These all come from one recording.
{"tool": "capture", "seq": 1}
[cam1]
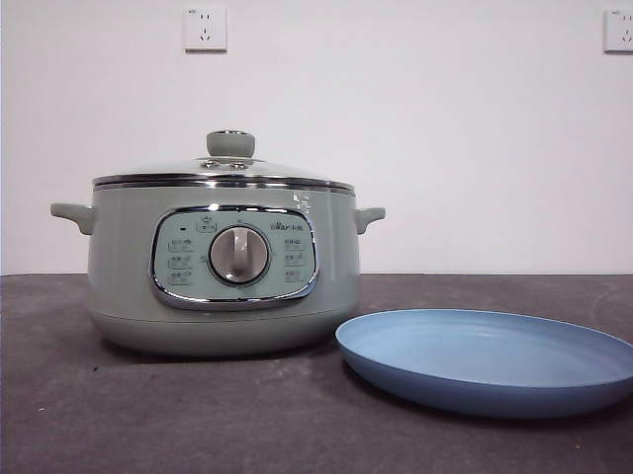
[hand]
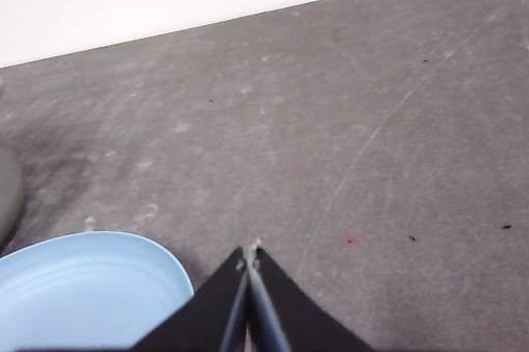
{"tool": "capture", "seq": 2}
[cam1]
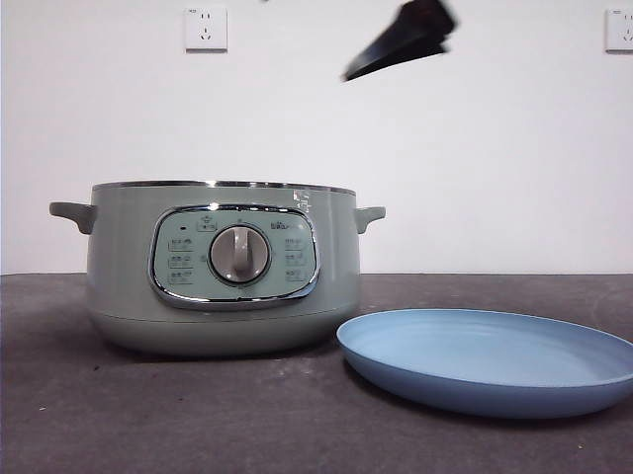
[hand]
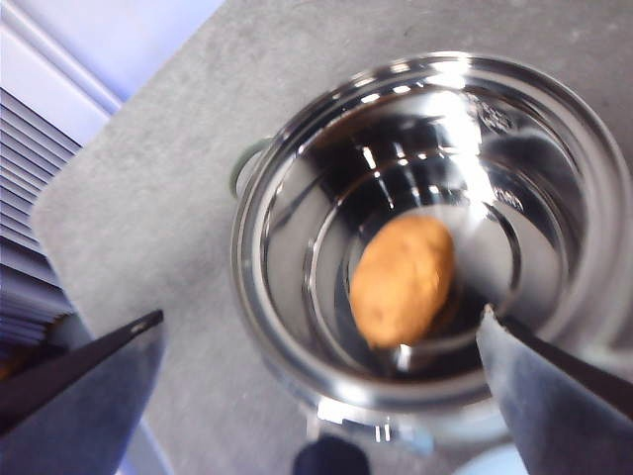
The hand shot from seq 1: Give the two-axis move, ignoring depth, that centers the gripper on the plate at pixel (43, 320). The move is 127 mm left and 122 mm down.
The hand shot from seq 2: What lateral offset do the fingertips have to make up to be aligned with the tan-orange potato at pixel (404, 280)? Something like 51 mm right.
